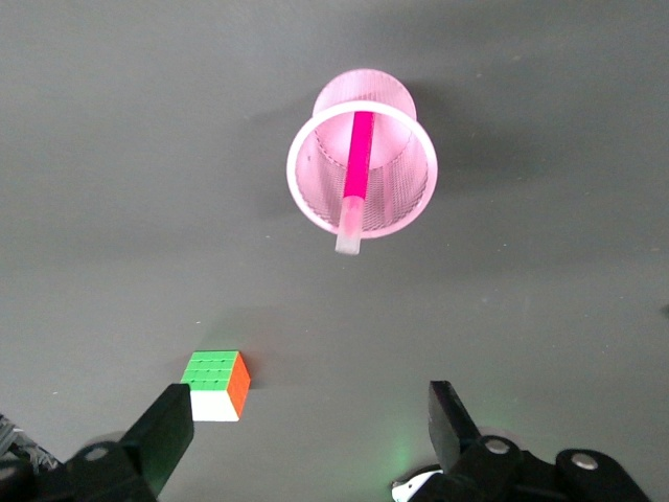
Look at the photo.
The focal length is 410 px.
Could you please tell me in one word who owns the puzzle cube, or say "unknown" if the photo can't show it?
Unknown
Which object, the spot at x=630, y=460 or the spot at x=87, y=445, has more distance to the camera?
spot at x=87, y=445
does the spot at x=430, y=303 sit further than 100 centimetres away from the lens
no
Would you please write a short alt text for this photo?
Pink mesh cup and colorful cube near gripper
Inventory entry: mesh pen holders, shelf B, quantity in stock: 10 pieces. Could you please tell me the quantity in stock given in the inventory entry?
10 pieces
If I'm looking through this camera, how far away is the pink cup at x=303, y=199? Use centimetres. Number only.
25.9
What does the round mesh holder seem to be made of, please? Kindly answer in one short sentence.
It seems to be made of metal mesh with a pink coating.
